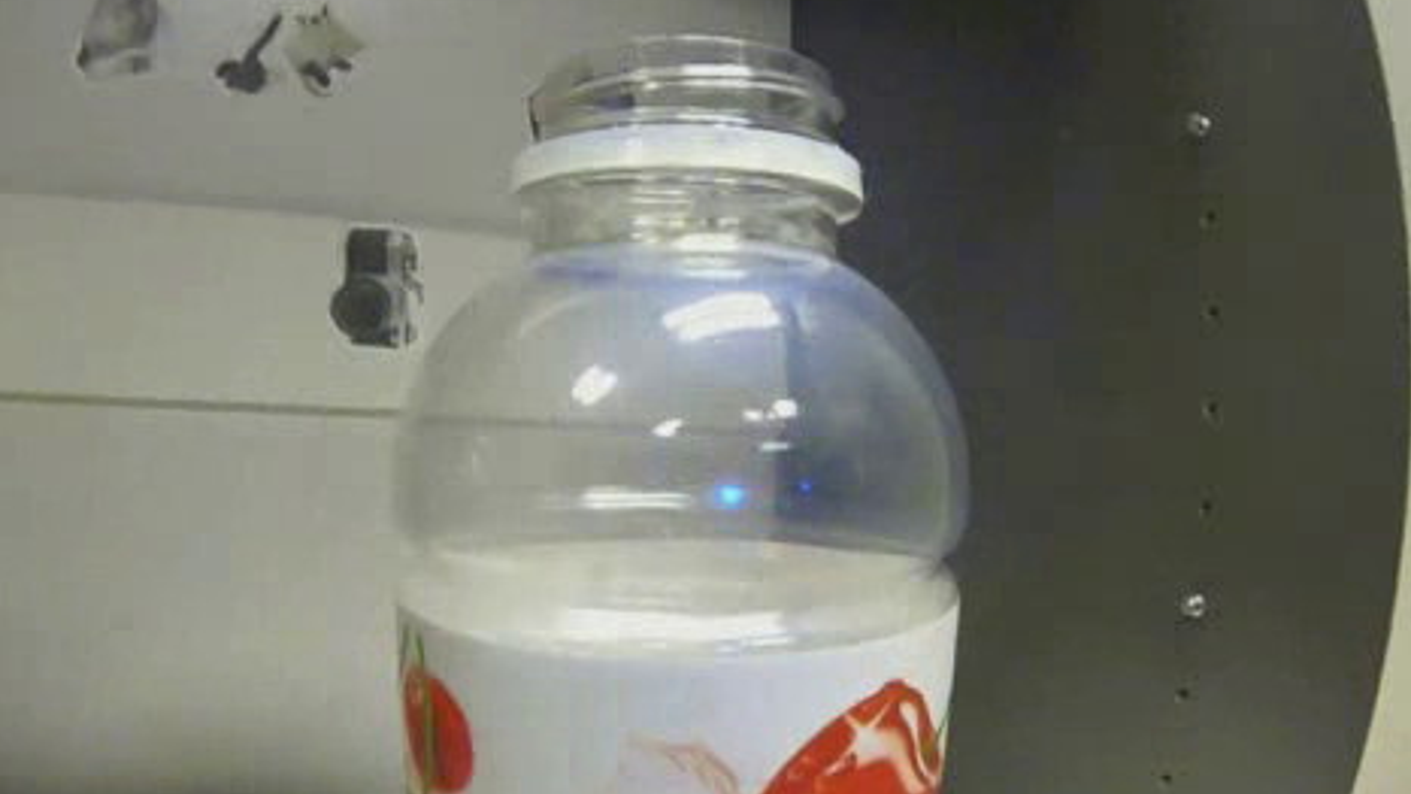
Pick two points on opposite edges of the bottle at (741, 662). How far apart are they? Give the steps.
Actual size ≈ 5.5 cm
Endpoints: (401, 662), (949, 662)
Size in pixels = 949 − 401 = 548 px
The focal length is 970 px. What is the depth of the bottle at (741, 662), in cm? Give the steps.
Distance from the camera = focal length × actual size / size in pixels = 970 × 5.5 / 548 = 9.7 cm
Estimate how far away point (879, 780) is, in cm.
8.7
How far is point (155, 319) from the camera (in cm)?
30.2
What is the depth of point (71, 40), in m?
0.286
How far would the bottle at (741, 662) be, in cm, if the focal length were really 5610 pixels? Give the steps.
Distance from the camera = focal length × actual size / size in pixels = 5610 × 5.5 / 548 = 56.3 cm
